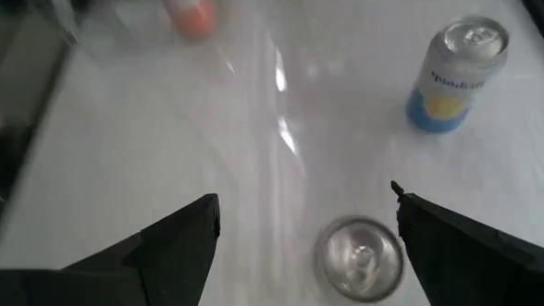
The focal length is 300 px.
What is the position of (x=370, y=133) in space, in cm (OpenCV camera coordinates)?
(12.5, -2.5, 37.6)

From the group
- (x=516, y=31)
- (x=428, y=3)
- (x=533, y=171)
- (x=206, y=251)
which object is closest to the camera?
(x=206, y=251)

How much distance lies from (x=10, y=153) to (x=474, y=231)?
585 mm

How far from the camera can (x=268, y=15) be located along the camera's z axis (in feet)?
1.680

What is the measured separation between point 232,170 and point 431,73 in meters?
0.249

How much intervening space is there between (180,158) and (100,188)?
0.374 ft

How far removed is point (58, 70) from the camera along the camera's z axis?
0.528 metres

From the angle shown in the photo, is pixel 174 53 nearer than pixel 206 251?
No

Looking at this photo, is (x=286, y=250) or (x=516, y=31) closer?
(x=286, y=250)

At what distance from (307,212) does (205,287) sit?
0.138 meters

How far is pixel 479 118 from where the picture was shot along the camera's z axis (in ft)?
1.180

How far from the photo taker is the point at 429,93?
30.3cm

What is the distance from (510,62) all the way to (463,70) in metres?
0.208

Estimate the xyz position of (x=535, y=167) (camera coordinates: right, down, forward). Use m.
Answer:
(0.296, 0.017, 0.322)

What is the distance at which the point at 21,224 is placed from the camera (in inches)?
15.79

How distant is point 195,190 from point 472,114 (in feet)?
1.182

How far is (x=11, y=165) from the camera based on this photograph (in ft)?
1.466

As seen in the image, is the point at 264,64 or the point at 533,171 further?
the point at 264,64

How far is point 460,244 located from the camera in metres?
0.072

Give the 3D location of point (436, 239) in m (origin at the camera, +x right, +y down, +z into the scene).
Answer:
(0.046, 0.024, 0.081)

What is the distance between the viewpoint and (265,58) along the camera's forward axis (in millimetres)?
464

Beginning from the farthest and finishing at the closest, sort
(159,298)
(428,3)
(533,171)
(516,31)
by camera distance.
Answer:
(428,3)
(516,31)
(533,171)
(159,298)

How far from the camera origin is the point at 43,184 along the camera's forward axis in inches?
16.70
